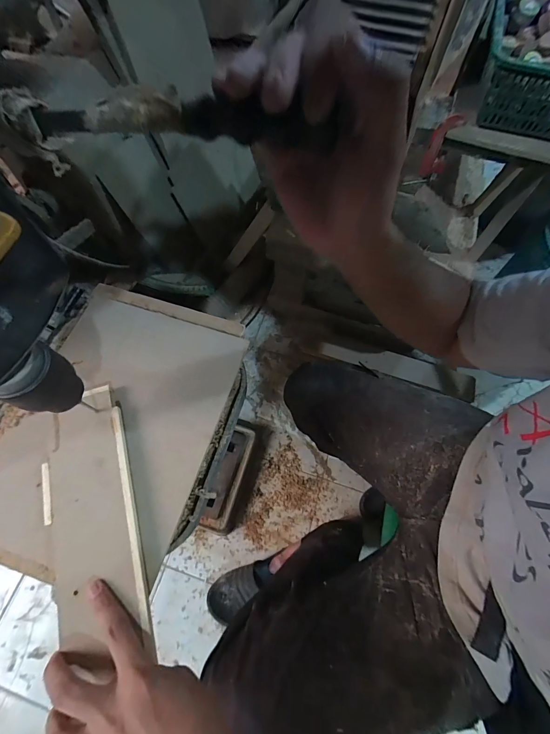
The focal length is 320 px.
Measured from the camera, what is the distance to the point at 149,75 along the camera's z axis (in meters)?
0.915

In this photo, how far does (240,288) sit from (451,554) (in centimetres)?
80.8

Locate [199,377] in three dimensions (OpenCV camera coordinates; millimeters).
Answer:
(-89, 12, 380)

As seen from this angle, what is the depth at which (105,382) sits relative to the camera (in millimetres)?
373

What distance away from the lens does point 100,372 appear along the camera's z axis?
0.379m

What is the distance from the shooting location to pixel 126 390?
0.372 metres

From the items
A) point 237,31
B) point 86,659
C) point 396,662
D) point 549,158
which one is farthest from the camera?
point 237,31

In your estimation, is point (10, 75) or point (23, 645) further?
point (23, 645)

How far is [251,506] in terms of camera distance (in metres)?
0.811

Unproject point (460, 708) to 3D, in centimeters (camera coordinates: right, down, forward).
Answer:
(20.3, 37.3, 35.5)

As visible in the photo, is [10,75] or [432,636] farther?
[10,75]

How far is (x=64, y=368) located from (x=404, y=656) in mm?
458

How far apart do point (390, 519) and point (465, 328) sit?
424 mm

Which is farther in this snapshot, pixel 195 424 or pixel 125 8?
pixel 125 8

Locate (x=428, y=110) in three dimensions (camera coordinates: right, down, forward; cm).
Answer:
(22.0, -36.8, 46.5)

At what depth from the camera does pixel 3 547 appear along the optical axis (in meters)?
0.306

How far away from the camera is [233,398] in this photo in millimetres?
410

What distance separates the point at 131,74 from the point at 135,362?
0.774 meters

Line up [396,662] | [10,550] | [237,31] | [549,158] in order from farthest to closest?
[237,31]
[549,158]
[396,662]
[10,550]

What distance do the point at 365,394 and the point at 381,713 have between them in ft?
1.216

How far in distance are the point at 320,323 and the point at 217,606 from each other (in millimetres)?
747

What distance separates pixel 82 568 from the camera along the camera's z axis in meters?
0.289

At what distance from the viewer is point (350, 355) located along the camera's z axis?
2.803 feet
